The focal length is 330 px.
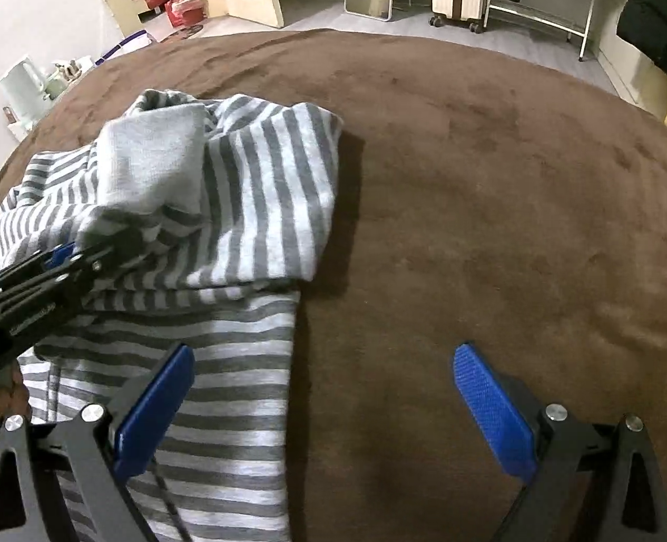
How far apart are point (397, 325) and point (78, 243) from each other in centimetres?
20.4

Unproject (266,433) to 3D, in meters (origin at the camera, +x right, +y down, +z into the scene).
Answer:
(-0.035, 0.086, 0.155)

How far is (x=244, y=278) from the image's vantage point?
18.5 centimetres

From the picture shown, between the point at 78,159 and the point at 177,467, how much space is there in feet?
1.11

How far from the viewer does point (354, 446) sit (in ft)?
0.51

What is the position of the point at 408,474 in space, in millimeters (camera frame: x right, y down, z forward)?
(41, 109, 146)

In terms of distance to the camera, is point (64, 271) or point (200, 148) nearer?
point (64, 271)

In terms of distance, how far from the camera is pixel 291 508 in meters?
0.14

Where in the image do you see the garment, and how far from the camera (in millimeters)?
(230,375), 172 millimeters

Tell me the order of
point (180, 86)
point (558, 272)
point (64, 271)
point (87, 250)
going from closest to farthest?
1. point (64, 271)
2. point (87, 250)
3. point (558, 272)
4. point (180, 86)

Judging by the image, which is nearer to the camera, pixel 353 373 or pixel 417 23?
pixel 353 373

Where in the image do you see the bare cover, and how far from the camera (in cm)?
(508,191), 21.2 cm

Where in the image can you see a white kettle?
[25, 85]

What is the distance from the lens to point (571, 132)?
8.98 inches

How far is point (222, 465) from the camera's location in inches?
5.84

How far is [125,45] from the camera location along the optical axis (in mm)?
1074

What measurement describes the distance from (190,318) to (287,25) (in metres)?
1.83

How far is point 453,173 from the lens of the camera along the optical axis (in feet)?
0.73

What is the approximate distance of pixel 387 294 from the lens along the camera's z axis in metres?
0.19

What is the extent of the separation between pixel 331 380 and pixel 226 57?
42.2 cm
